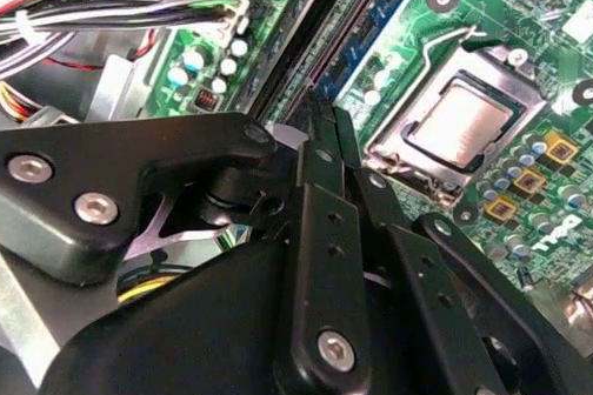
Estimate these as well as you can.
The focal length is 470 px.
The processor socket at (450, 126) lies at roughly 19.3 cm from the camera.
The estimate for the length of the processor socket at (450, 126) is 6.6 cm.
